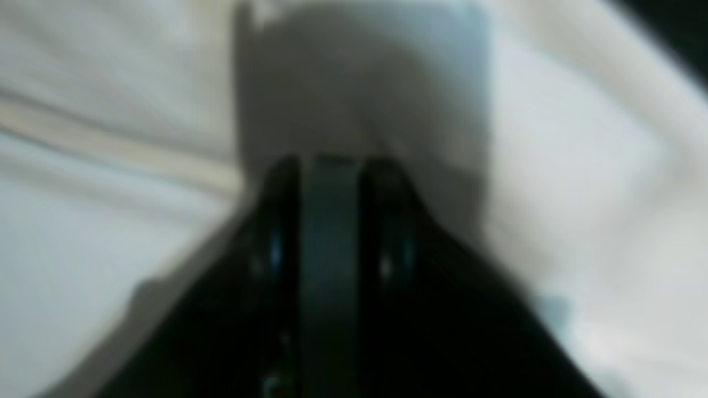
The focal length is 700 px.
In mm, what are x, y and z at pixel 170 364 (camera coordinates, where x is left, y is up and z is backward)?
(20, -18, -74)

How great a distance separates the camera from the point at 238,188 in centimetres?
12.6

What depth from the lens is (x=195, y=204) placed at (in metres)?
0.13

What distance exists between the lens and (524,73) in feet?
0.37

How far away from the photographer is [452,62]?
11.5 centimetres

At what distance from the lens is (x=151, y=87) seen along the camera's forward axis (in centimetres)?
12.6

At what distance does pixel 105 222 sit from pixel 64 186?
10 mm

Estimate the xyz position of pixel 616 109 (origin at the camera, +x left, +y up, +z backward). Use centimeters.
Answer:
(-4.1, 1.4, -11.2)

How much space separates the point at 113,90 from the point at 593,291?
91 mm

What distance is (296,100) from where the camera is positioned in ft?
0.40

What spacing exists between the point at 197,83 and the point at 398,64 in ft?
0.12

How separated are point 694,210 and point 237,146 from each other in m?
0.08

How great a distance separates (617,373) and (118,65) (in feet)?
0.34

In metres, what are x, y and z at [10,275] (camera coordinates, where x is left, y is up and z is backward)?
(0.069, -0.016, -0.140)

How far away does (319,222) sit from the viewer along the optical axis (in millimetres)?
94

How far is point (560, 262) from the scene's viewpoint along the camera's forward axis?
118 mm

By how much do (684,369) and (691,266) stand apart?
0.02 m

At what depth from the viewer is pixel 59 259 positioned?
13.7 centimetres
